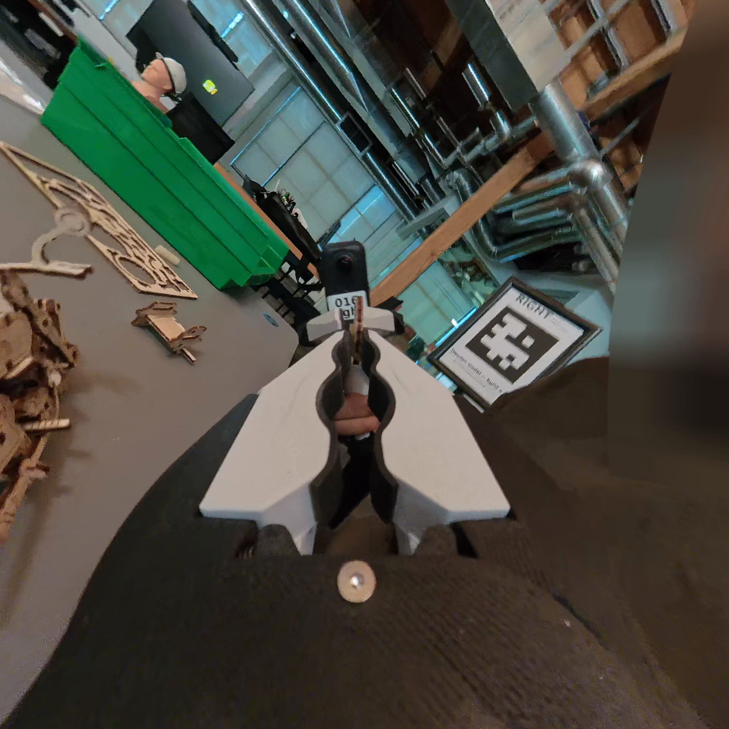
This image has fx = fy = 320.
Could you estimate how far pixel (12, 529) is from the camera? 10.5 cm
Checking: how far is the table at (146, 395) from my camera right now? 19.4 cm
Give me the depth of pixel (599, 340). 292.6 cm
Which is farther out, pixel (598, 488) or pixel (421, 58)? pixel (421, 58)
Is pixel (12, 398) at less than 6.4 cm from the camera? nope
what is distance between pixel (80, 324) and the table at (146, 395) 6.0 cm
